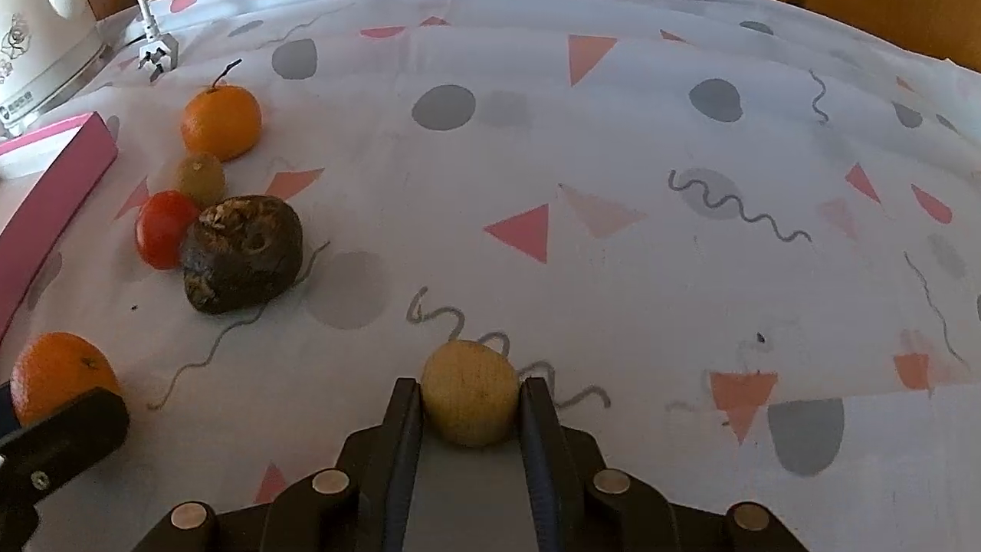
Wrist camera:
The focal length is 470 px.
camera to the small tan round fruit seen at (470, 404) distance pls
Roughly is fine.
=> 11 centimeters
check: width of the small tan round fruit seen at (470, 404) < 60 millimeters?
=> Yes
